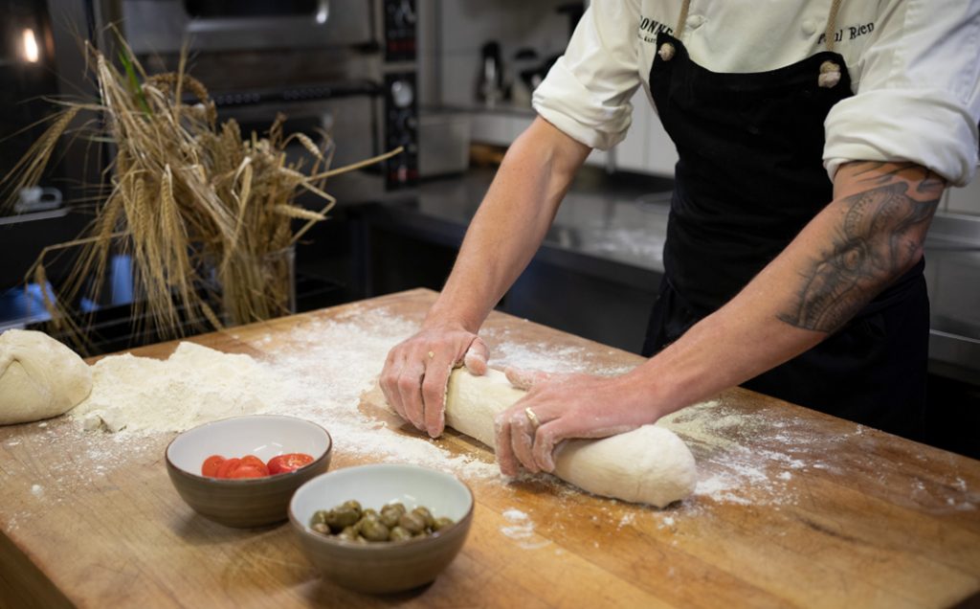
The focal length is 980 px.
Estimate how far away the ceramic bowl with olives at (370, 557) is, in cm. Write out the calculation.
Edges: (288, 516), (473, 516)
True span ≈ 17.7 cm
Span in the image = 473 - 288 = 185 px
Distance from the camera = focal length × true span / span in the image = 980 × 17.7 / 185 = 93.8 cm
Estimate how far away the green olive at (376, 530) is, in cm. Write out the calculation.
Edges: (358, 530), (389, 530)
True span ≈ 3.0 cm
Span in the image = 389 - 358 = 31 px
Distance from the camera = focal length × true span / span in the image = 980 × 3.0 / 31 = 94.8 cm
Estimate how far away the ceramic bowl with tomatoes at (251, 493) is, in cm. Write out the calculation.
Edges: (164, 458), (331, 458)
True span ≈ 18.5 cm
Span in the image = 331 - 164 = 167 px
Distance from the camera = focal length × true span / span in the image = 980 × 18.5 / 167 = 108.6 cm
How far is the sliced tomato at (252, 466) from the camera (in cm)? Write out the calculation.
Edges: (234, 470), (269, 470)
True span ≈ 3.8 cm
Span in the image = 269 - 234 = 35 px
Distance from the camera = focal length × true span / span in the image = 980 × 3.8 / 35 = 106.4 cm
